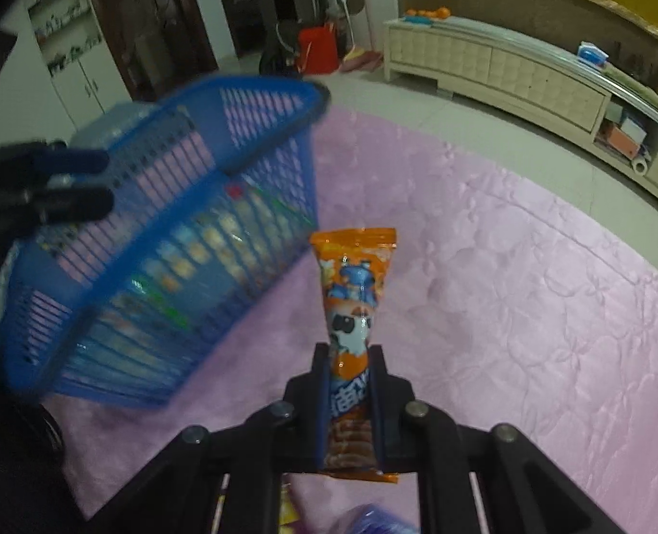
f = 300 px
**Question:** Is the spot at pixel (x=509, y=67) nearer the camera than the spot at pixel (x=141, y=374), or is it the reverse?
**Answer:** The spot at pixel (x=141, y=374).

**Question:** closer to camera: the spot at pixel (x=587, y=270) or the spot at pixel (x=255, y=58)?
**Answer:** The spot at pixel (x=587, y=270).

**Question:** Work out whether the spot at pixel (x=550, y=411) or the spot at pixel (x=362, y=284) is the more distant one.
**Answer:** The spot at pixel (x=550, y=411).

